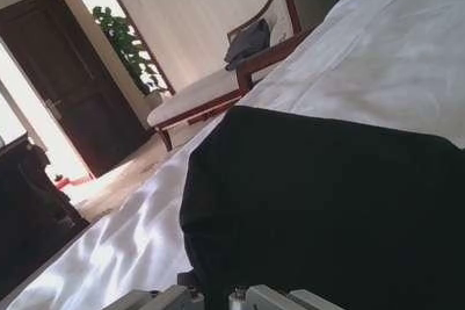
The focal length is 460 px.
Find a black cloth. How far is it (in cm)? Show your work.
Pixel: (254, 38)
Edges: (224, 59), (269, 29)
Size in pixels = sqrt((269 - 224)^2 + (59 - 29)^2) = 54 px
Real size: about 40.7 cm
Depth = focal length * real size / size in pixels = 460 * 40.7 / 54 = 346.7 cm
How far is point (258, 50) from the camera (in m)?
3.314
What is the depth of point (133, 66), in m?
5.356
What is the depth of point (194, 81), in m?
4.481
